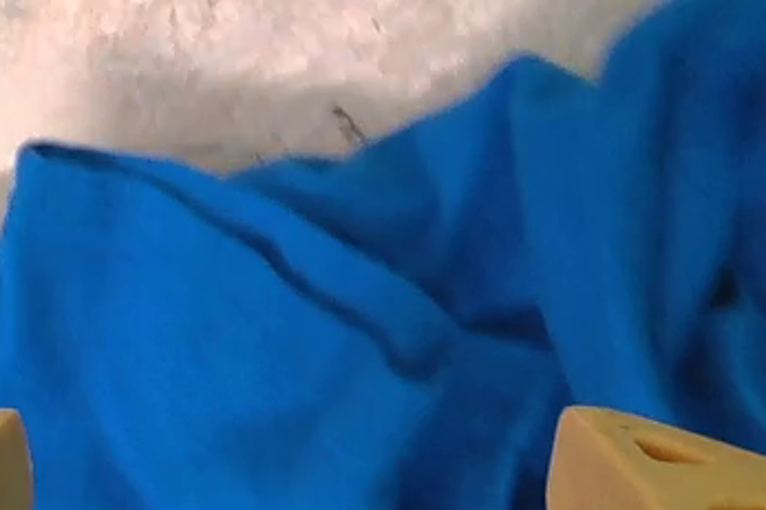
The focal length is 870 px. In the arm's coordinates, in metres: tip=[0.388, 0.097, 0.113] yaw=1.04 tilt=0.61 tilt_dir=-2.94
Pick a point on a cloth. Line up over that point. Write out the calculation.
Cloth: pixel (292, 374)
Spot straight below the gripper: (478, 299)
Error right in the picture ≈ -0.034 m
Error up in the picture ≈ -0.015 m
Picture right, in the arm's axes = (cos(yaw), sin(yaw)) = (cos(1.04), sin(1.04)) = (0.506, 0.862)
Picture up, in the arm's axes = (-sin(yaw), cos(yaw)) = (-0.862, 0.506)
Move = error right × picture right + error up × picture up = -0.034 × (0.506, 0.862) + (-0.015) × (-0.862, 0.506) = (-0.004, -0.037) m
Goal = tip + move = (0.388, 0.097) + (-0.004, -0.037) = (0.384, 0.060) m
Length of the move = √((-0.004)² + (-0.037)²) = 0.037 m
Already lined up (within 0.02 m)? 0.037 ≥ 0.02, so no
